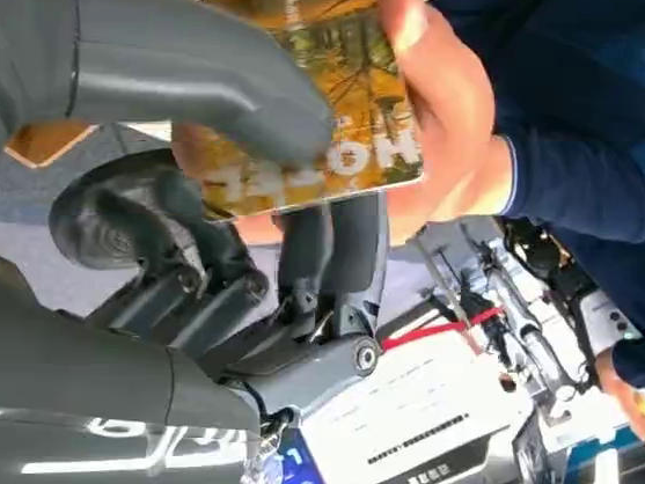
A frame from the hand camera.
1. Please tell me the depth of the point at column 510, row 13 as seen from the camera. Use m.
Around 0.734 m
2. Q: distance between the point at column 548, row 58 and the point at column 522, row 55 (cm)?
Around 3.9 cm
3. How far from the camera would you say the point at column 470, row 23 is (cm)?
Around 77.3 cm
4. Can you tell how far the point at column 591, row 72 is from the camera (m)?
Around 0.625 m
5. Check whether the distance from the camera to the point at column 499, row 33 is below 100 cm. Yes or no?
Yes
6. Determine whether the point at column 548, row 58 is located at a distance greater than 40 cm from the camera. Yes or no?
Yes
